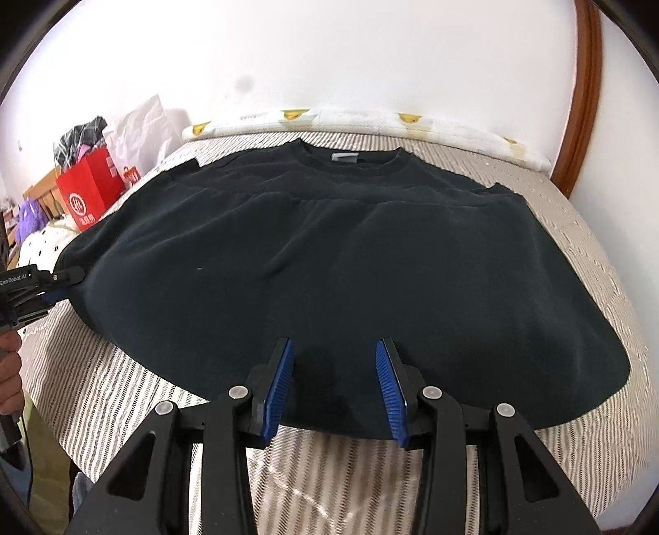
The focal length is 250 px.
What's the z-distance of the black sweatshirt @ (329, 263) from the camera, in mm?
~182 millimeters
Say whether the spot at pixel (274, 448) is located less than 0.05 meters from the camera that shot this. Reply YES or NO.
NO
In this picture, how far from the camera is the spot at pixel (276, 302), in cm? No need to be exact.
~16 centimeters
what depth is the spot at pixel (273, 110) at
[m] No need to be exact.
~0.50 meters
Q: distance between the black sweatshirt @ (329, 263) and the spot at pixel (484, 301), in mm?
~117 millimeters
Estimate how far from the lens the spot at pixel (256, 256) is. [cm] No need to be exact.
~19 centimeters
